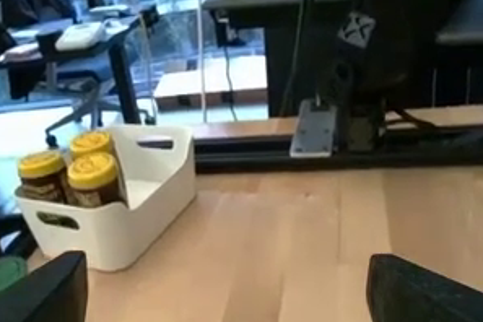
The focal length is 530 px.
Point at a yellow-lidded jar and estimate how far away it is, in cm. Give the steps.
Location: (93, 173)
Edges: (88, 155), (100, 206)
Apparent span = sqrt((100 - 88)^2 + (206 - 155)^2) = 52 px
True span ≈ 5.2 cm
Depth = focal length * true span / apparent span = 530 * 5.2 / 52 = 53.0 cm
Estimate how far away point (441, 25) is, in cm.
84.3
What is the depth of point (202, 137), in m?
0.78
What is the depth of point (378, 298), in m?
0.10
